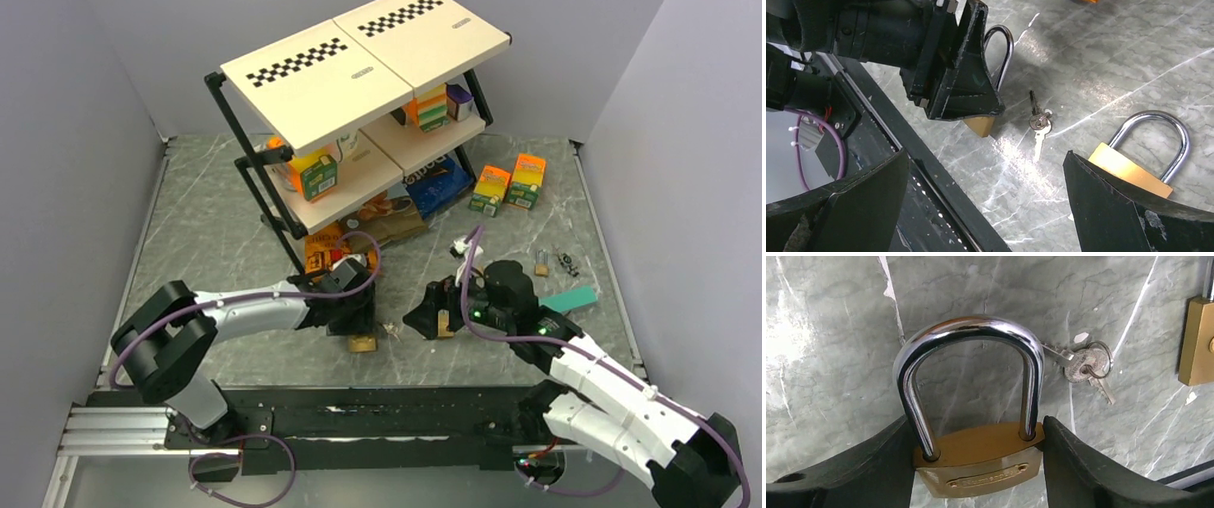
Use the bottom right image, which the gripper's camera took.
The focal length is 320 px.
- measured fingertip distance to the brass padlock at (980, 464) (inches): 1.3
